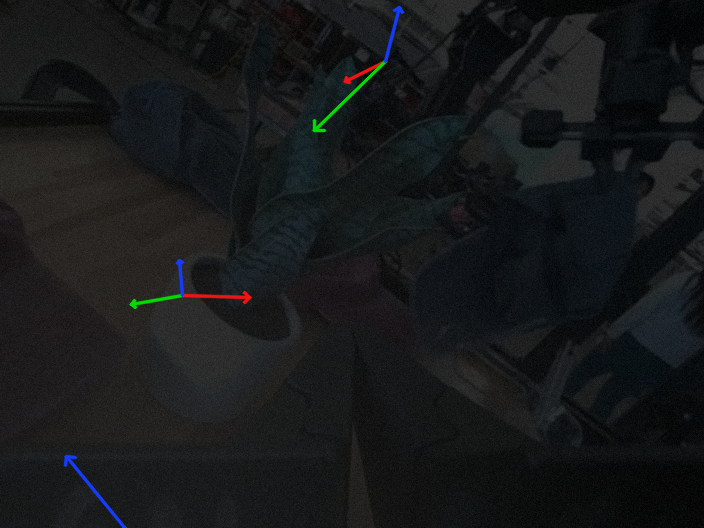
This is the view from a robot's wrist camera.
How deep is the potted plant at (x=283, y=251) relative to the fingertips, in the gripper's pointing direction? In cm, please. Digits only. 16.8
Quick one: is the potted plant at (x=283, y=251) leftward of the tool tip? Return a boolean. true
